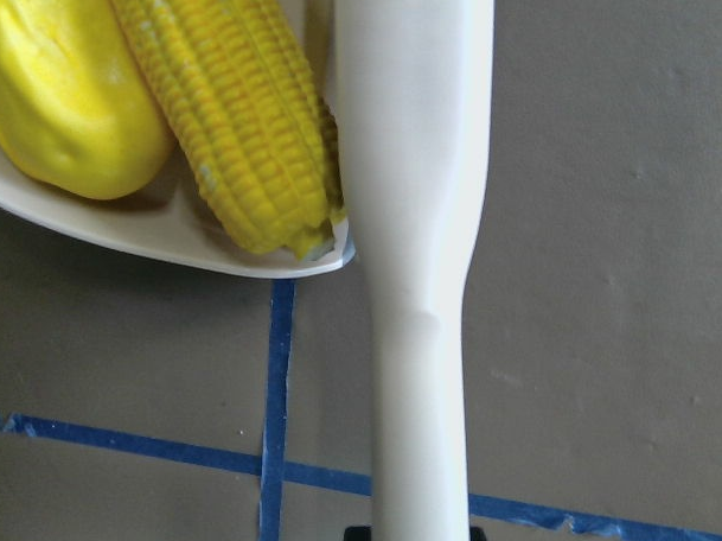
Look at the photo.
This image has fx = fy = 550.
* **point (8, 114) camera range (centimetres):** 17.4
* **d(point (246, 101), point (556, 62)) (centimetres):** 11.5
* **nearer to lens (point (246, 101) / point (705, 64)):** point (246, 101)
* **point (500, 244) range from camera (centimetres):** 21.5
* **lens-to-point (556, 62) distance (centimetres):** 19.9
